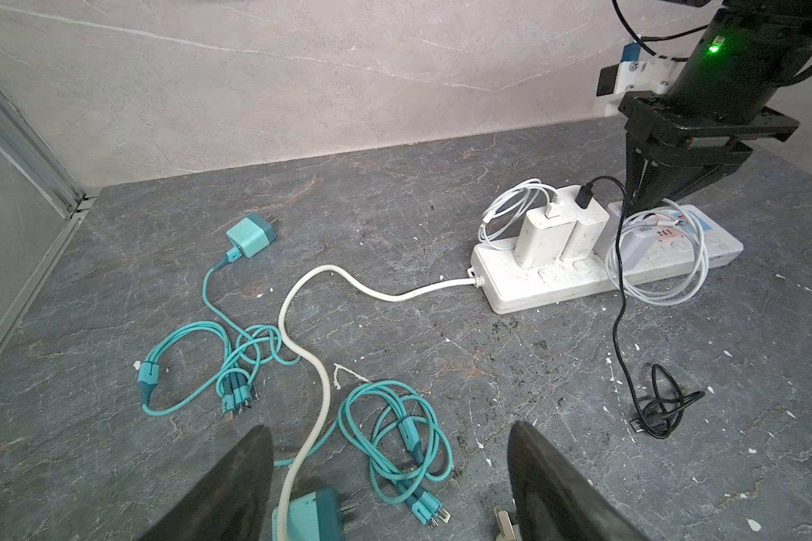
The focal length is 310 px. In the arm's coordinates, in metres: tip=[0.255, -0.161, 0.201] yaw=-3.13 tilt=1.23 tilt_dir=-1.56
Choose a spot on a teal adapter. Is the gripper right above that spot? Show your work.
Teal adapter: pixel (312, 528)
Going straight down, the gripper lands at: (394, 529)
Gap right in the image ≈ -0.056 m
Gap up in the image ≈ -0.001 m
Image right, in the arm's axes = (cos(yaw), sin(yaw)) = (cos(-3.13), sin(-3.13)) = (-1.000, -0.012)
Image up, in the arm's axes = (-sin(yaw), cos(yaw)) = (0.012, -1.000)
Move = gap right × image right + gap up × image up = -0.056 × (-1.000, -0.012) + (-0.001) × (0.012, -1.000) = (0.056, 0.002) m
Target = tip + move = (0.255, -0.161) + (0.056, 0.002) = (0.311, -0.159) m
Length of the move = √(0.056² + 0.002²) = 0.056 m
Lined up (within 0.02 m)? 0.056 ≥ 0.02, so no
